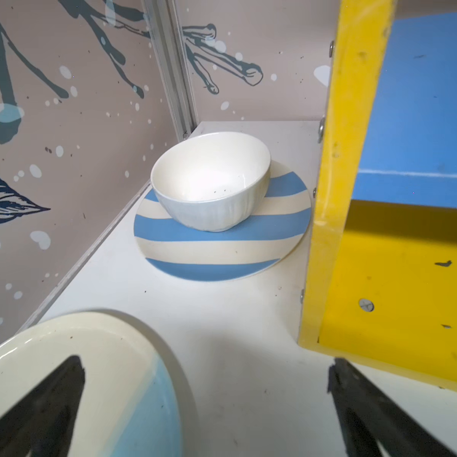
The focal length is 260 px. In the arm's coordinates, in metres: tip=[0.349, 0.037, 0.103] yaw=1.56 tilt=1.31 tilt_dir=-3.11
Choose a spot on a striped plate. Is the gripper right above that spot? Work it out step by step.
Striped plate: at (224, 253)
Going straight down, the gripper lands at: (235, 433)
Error right in the image: about 0.000 m
Error up in the image: about 0.134 m
Image right, in the arm's axes = (cos(yaw), sin(yaw)) = (cos(1.56), sin(1.56)) = (0.011, 1.000)
Image up, in the arm's axes = (-sin(yaw), cos(yaw)) = (-1.000, 0.011)
Move = error right * image right + error up * image up = 0.000 * (0.011, 1.000) + 0.134 * (-1.000, 0.011) = (-0.134, 0.001) m
Goal = tip + move = (0.349, 0.037) + (-0.134, 0.001) = (0.215, 0.038) m
Distance to move = sqrt((-0.134)^2 + 0.001^2) = 0.134 m
Lined up (within 0.02 m)? 0.134 >= 0.02, so no
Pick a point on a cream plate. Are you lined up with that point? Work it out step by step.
Cream plate: at (103, 362)
Going straight down, the gripper lands at: (235, 433)
Error right in the image: about -0.099 m
Error up in the image: about 0.044 m
Image right, in the arm's axes = (cos(yaw), sin(yaw)) = (cos(1.56), sin(1.56)) = (0.011, 1.000)
Image up, in the arm's axes = (-sin(yaw), cos(yaw)) = (-1.000, 0.011)
Move = error right * image right + error up * image up = -0.099 * (0.011, 1.000) + 0.044 * (-1.000, 0.011) = (-0.045, -0.099) m
Goal = tip + move = (0.349, 0.037) + (-0.045, -0.099) = (0.304, -0.062) m
Distance to move = sqrt((-0.045)^2 + (-0.099)^2) = 0.109 m
Lined up (within 0.02 m)? 0.109 >= 0.02, so no
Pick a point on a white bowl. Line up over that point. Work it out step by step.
White bowl: at (210, 179)
Going straight down, the gripper lands at: (235, 433)
Error right in the image: about -0.010 m
Error up in the image: about 0.223 m
Image right, in the arm's axes = (cos(yaw), sin(yaw)) = (cos(1.56), sin(1.56)) = (0.011, 1.000)
Image up, in the arm's axes = (-sin(yaw), cos(yaw)) = (-1.000, 0.011)
Move = error right * image right + error up * image up = -0.010 * (0.011, 1.000) + 0.223 * (-1.000, 0.011) = (-0.223, -0.008) m
Goal = tip + move = (0.349, 0.037) + (-0.223, -0.008) = (0.126, 0.029) m
Distance to move = sqrt((-0.223)^2 + (-0.008)^2) = 0.223 m
Already lined up (within 0.02 m)? 0.223 >= 0.02, so no
